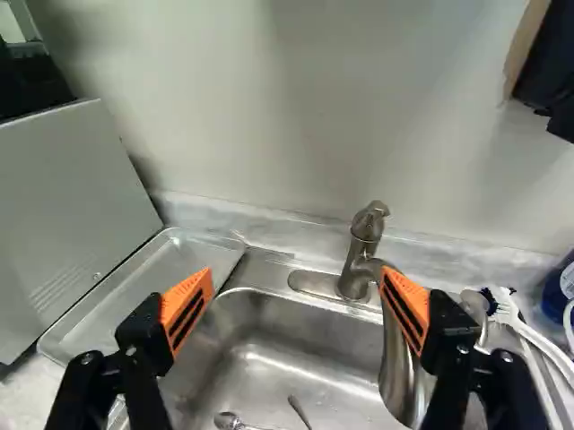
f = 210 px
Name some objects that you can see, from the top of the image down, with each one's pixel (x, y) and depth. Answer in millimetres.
metal tray: [173, 254]; 513 mm
metal spoon: [473, 302]; 342 mm
white dish brush: [506, 312]; 354 mm
stainless steel sink: [260, 342]; 513 mm
metal faucet: [403, 389]; 158 mm
metal spoon: [293, 401]; 458 mm

